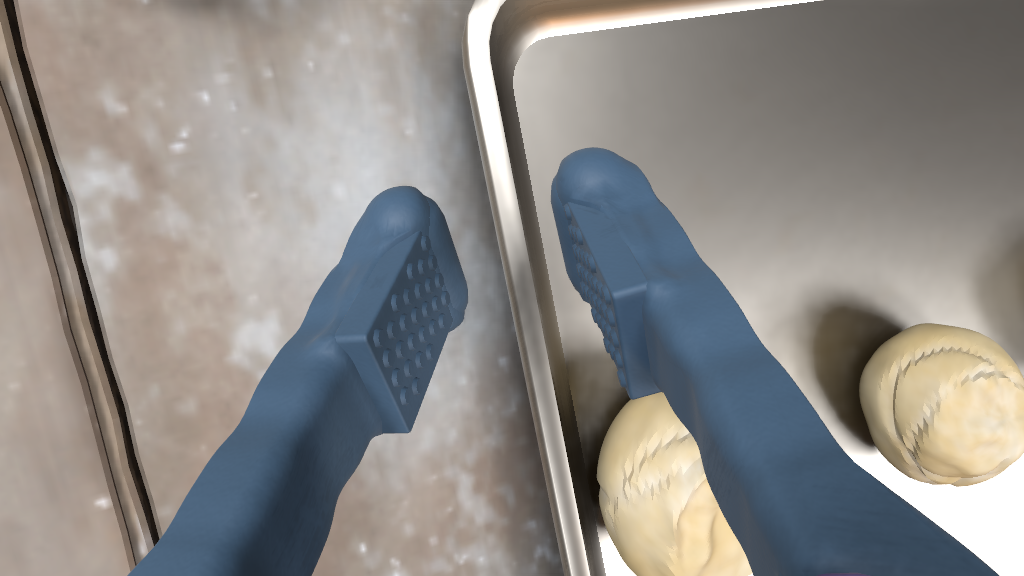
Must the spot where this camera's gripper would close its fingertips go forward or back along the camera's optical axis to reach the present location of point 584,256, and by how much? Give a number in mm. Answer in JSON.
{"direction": "back", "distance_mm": 26}

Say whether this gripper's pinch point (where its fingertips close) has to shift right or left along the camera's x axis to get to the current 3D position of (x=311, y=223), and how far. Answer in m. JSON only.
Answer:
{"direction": "left", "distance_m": 0.049}

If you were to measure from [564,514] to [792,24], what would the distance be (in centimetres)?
15.7

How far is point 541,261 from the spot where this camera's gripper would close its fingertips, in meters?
0.055

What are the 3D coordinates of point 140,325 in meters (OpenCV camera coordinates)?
(-0.088, 0.009, 0.164)

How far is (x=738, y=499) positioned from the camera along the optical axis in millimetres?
75

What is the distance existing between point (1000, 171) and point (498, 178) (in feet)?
0.597

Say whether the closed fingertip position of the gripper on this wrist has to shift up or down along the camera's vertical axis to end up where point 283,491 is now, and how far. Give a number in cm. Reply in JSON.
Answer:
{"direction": "down", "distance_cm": 3.6}

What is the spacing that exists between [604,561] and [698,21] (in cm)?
15.8

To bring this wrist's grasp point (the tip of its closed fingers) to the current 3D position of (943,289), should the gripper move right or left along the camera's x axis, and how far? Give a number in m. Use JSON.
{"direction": "right", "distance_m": 0.145}

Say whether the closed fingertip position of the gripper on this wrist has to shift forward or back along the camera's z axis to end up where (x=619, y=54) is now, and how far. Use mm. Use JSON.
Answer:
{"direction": "forward", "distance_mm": 57}

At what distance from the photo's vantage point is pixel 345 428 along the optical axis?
102mm

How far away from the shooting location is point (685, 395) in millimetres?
91

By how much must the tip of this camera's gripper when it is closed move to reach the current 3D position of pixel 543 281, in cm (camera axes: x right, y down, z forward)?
(0.9, 0.9, 5.4)

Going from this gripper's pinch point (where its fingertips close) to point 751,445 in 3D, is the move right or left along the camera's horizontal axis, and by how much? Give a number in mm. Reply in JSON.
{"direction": "right", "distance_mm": 26}

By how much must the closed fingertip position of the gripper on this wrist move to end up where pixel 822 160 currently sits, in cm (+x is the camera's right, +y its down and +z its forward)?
(9.7, -2.9, 7.9)

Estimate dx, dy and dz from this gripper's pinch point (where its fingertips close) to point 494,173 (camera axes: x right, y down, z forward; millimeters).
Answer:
(-3, -17, 32)

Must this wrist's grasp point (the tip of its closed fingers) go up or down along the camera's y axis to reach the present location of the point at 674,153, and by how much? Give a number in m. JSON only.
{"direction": "up", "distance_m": 0.028}

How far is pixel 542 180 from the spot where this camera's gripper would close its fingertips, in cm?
5.7

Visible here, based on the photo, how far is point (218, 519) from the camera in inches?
3.20
